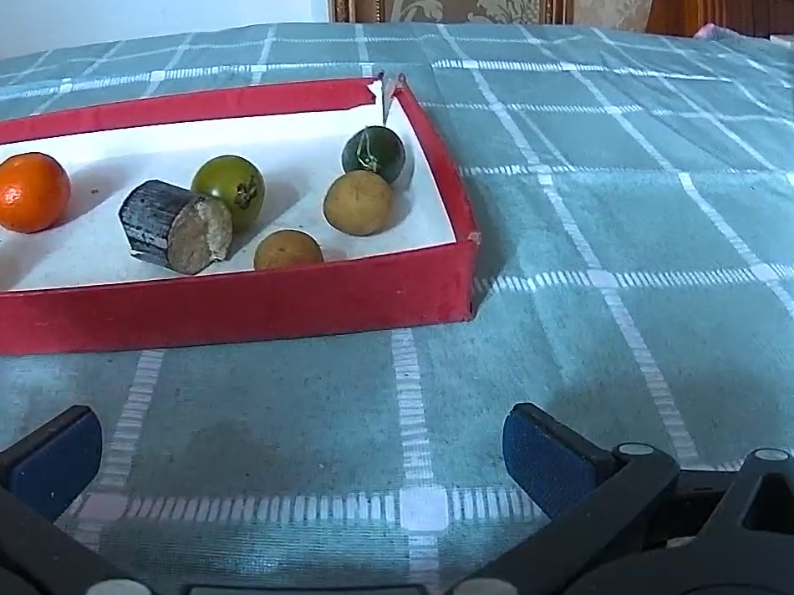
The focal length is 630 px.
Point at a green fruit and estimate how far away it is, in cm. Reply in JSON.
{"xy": [231, 187], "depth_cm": 27.1}
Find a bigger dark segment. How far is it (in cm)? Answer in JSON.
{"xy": [176, 229], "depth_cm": 24.5}
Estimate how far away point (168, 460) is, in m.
0.181
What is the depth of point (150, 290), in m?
0.203
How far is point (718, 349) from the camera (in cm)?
19.9
